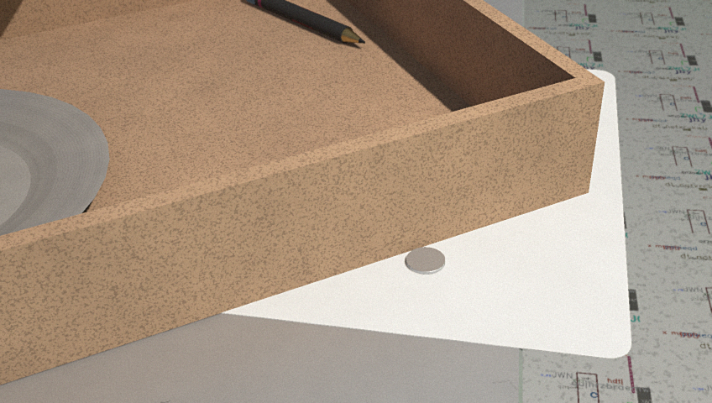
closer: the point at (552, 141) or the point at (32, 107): the point at (552, 141)
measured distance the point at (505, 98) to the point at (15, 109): 34 centimeters
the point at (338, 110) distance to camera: 63 centimeters
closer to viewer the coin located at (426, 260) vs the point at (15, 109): the coin located at (426, 260)
